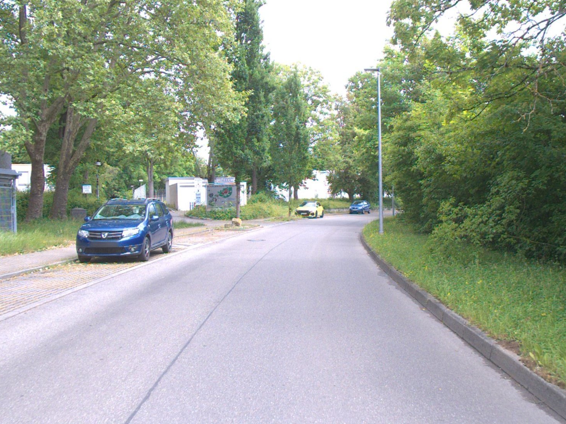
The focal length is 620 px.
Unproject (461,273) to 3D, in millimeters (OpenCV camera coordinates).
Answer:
(2962, 978, 10360)

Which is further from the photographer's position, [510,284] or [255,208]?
[255,208]

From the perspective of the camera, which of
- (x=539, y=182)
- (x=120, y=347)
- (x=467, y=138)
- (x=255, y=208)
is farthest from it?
(x=255, y=208)

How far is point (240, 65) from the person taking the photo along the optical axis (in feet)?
109

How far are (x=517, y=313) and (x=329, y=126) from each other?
202 feet

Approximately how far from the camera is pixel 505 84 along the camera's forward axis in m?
13.1

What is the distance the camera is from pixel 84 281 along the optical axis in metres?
11.9

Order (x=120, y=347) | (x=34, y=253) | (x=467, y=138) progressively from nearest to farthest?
1. (x=120, y=347)
2. (x=467, y=138)
3. (x=34, y=253)

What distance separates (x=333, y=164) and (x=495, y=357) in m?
65.7

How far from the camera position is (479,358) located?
647 cm

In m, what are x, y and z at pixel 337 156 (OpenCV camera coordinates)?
(5.95, -5.79, 68.46)

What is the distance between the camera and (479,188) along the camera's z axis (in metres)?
17.0

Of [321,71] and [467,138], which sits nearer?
[467,138]

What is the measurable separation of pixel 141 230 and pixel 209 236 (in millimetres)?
11165

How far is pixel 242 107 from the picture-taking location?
2894 cm

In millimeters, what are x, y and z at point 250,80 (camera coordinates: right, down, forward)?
(-1826, -7086, 35157)

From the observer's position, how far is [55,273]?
1353 cm

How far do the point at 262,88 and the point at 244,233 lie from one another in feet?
29.2

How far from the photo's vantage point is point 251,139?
1417 inches

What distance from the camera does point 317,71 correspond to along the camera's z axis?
71.2 metres

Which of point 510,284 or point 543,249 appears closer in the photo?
point 510,284

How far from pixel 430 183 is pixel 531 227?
8.20 metres

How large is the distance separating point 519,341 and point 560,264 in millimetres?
6908
